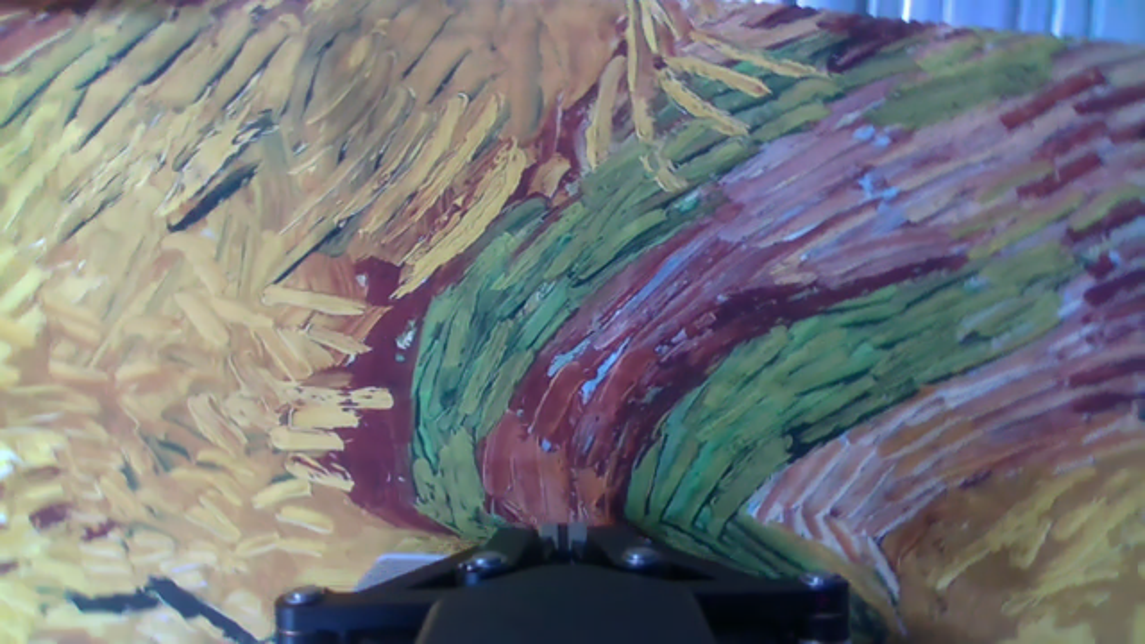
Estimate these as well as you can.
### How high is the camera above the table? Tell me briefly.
The lens's height over the table is 44.4 cm.

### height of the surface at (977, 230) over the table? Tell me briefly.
Measured up from the table, the surface at (977, 230) is at 0.0 cm.

